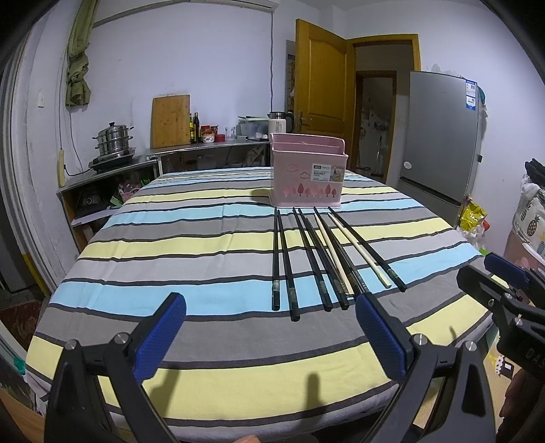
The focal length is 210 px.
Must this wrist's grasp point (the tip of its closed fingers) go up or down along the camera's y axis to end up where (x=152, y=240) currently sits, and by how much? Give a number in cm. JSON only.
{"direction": "up", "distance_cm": 2.5}

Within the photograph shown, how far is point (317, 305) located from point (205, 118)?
1802mm

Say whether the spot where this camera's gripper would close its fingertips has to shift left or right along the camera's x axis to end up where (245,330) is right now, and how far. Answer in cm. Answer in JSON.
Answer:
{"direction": "left", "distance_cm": 2.2}

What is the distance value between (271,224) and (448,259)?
0.315 meters

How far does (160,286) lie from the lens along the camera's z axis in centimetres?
21.0

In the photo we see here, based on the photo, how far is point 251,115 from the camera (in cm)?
172.7

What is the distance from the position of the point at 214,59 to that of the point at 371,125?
3.285m

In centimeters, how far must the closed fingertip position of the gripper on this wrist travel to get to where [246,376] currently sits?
7.6

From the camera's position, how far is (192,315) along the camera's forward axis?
0.597 feet

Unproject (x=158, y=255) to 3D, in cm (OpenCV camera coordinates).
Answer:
(-15.3, 2.9, 25.9)

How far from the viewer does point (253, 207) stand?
0.394 metres

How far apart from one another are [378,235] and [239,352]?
28.2cm

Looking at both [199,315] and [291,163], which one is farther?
[291,163]

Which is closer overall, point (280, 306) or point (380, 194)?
point (280, 306)

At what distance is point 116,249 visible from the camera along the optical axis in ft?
0.865

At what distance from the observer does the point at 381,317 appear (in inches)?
3.14

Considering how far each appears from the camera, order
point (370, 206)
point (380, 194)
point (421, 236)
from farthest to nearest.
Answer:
point (380, 194)
point (370, 206)
point (421, 236)

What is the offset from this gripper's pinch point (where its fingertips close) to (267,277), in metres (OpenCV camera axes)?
(-0.003, 0.014, 0.104)

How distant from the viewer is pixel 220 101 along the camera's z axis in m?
1.525

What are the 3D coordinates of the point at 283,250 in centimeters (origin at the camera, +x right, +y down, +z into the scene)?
(1.8, 2.2, 27.8)

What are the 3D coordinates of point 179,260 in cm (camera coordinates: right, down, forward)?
(-11.7, 3.4, 25.1)

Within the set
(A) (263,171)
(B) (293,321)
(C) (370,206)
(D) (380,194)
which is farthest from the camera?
(A) (263,171)

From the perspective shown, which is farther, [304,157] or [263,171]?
[263,171]

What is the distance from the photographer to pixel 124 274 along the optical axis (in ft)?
0.724

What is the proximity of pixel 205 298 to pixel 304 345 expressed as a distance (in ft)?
0.358

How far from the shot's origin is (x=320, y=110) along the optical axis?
1681 millimetres

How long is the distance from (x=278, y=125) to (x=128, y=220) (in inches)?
55.40
